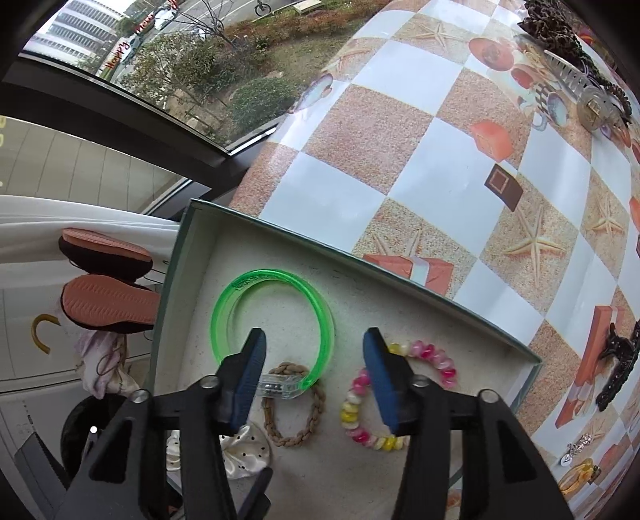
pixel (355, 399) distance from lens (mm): 129
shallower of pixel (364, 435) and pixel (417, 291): pixel (417, 291)
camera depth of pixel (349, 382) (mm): 133
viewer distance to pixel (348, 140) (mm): 138
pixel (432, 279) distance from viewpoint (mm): 123
